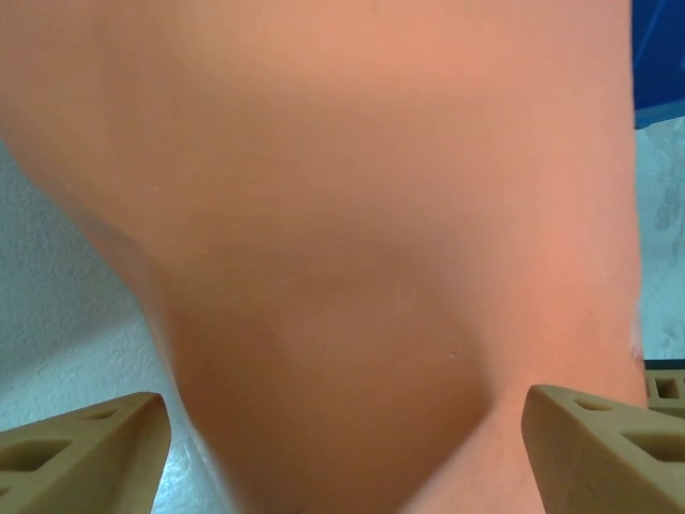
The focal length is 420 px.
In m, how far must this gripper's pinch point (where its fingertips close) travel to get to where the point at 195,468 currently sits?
0.07

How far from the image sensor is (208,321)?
10.0cm

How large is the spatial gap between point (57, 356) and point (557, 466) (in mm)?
121

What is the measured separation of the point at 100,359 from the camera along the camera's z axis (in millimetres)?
115

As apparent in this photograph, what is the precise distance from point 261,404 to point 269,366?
0.01m

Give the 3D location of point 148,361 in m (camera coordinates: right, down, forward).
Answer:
(-0.056, 0.032, 0.122)

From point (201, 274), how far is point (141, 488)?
0.150 ft

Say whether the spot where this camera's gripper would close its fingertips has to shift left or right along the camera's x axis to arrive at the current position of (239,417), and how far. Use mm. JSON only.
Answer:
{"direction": "left", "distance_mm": 26}

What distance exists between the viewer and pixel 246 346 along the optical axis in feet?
0.33

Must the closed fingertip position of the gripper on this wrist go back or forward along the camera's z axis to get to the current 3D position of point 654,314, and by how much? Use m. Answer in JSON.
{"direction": "forward", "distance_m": 0.264}

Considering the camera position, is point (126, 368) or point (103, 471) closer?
point (103, 471)

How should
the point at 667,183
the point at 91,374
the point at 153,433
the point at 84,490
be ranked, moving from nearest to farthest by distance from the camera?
the point at 84,490, the point at 153,433, the point at 91,374, the point at 667,183

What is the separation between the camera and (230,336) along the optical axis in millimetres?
101

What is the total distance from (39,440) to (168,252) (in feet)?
0.14

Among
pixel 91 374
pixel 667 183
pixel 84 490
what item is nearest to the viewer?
pixel 84 490

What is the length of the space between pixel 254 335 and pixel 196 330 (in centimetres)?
1.4

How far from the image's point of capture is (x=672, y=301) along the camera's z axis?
384 mm

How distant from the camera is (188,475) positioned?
0.13 metres

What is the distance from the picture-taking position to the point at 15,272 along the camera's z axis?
10.2 cm

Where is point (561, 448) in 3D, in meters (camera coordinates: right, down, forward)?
(0.043, 0.037, 0.079)

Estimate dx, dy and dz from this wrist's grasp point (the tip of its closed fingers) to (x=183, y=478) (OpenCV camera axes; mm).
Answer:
(-49, 36, 36)

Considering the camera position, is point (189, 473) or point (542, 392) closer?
point (542, 392)

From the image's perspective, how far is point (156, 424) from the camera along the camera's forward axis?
0.294 ft

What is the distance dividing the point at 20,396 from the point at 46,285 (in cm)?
2.9

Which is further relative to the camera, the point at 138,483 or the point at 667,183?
the point at 667,183

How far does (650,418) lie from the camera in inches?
2.87

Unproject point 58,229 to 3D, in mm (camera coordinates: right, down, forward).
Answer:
(-72, -6, 107)
